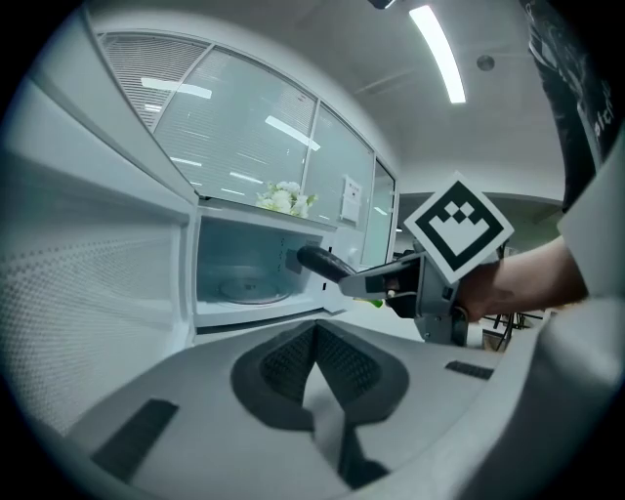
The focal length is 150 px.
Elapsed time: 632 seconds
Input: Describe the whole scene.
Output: A white microwave stands with its door open, showing a glass turntable inside, and white flowers are visible above it. On the right, a person's arm reaches in by a handheld gripper device carrying a black-and-white square marker. Behind are glass partitions with blinds, and a bright strip light hangs on the ceiling.
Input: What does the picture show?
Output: A wide-angle view from a gripper shows an open microwave, with a person's arm and a second gripper device with a black-and-white marker beside it.
Input: Give me the range from the camera to pixel [376, 185]. No need to be exact.
Output: About 6 ft from the camera.
Input: Pixel [372, 203] and the point at [322, 263]: which is further from the camera?
Output: Probably pixel [372, 203].
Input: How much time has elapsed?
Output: 632 seconds have elapsed.
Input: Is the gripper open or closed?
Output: The near one looks partly open.
